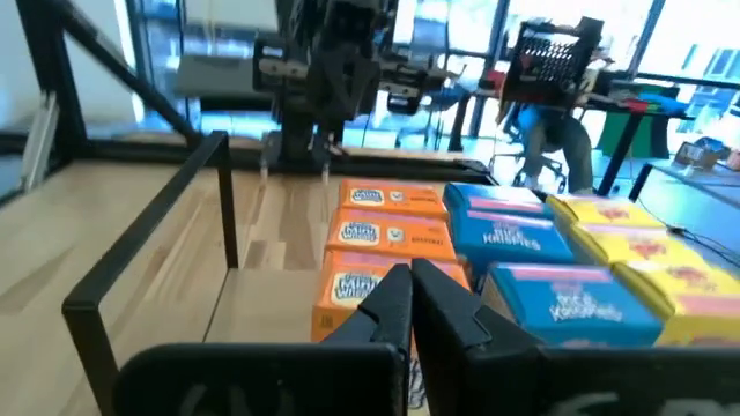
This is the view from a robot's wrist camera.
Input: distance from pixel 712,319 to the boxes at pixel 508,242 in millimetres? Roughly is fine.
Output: 103
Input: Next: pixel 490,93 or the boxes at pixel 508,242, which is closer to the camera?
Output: boxes at pixel 508,242
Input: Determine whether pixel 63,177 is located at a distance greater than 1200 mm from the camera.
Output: No
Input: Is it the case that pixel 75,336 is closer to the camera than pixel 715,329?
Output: Yes
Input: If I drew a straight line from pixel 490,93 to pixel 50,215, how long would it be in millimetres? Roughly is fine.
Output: 2310
